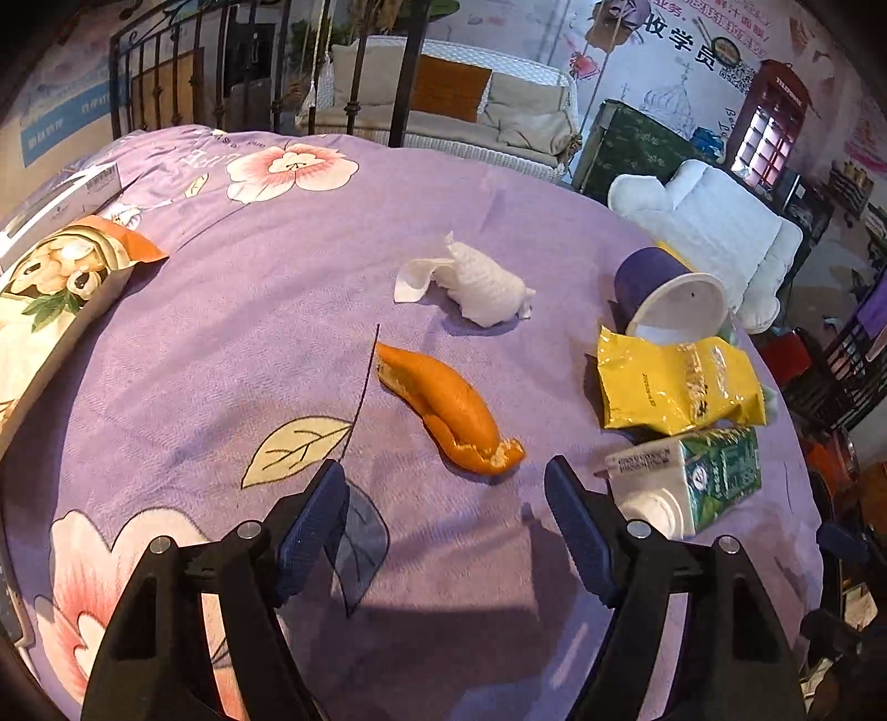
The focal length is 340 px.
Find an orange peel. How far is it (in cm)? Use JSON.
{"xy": [443, 410], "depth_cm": 14.7}
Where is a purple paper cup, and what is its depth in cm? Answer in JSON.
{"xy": [665, 289], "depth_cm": 17.8}
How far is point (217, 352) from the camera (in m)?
0.152
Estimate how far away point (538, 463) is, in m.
0.154
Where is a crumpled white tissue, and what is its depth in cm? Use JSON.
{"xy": [476, 283], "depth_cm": 18.4}
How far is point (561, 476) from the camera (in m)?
0.101
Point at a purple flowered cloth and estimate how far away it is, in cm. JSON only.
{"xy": [276, 289], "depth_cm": 18.8}
